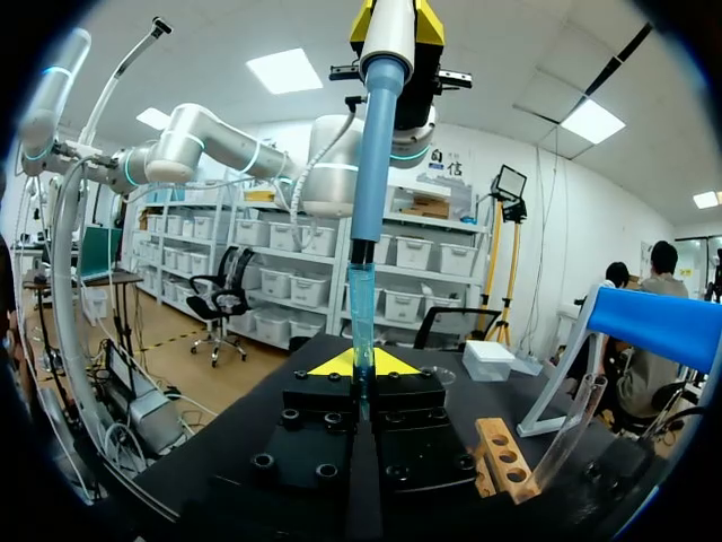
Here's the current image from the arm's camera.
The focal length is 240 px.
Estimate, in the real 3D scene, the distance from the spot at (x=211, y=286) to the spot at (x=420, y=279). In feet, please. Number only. 6.9
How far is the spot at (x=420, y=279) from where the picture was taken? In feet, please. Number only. 7.1
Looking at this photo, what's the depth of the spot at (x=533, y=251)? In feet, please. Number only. 6.9
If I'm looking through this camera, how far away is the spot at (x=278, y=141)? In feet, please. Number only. 8.5
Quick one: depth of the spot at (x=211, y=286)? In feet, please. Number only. 6.9
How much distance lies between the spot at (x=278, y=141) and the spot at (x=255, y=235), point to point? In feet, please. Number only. 4.6
